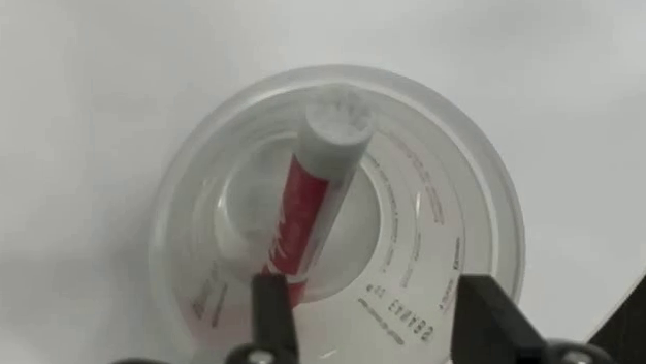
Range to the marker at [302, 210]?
About 21.3cm
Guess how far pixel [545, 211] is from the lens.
About 31.0cm
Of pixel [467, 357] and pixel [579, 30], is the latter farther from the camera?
Yes
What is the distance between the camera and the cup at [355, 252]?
About 29.0cm
